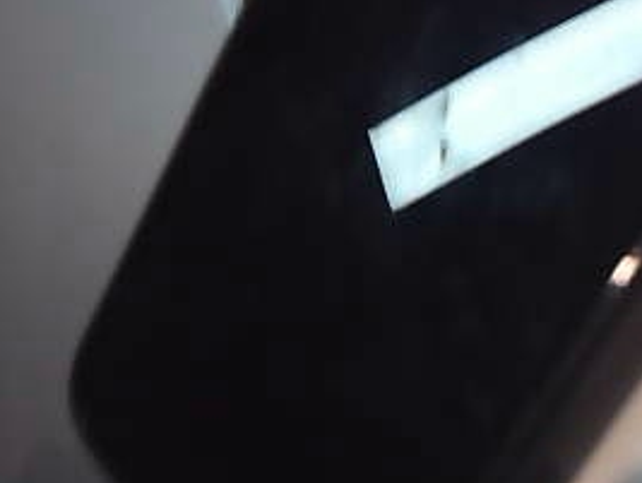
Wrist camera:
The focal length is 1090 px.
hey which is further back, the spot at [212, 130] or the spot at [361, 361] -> It would be the spot at [212, 130].
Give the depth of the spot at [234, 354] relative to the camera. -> Roughly 6.7 inches.
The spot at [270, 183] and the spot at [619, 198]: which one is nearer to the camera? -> The spot at [619, 198] sits closer.
